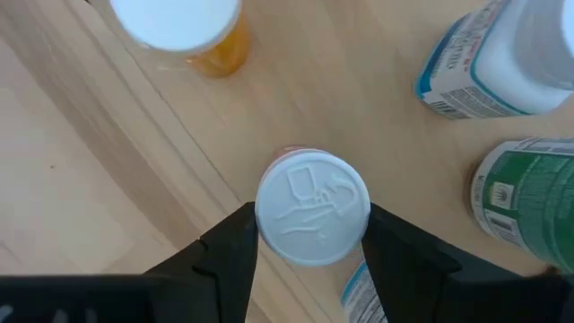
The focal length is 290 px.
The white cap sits 15 mm from the gripper's fingertips.
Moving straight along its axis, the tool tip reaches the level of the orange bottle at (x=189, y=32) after 14 mm.
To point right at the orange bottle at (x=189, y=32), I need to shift 43 mm to the left and 63 mm up.
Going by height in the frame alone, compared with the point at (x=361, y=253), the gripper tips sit higher.
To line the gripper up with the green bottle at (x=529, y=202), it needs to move 99 mm to the right.
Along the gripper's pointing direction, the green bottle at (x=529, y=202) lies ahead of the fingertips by 18 mm.
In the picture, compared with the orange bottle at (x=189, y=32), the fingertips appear lower.
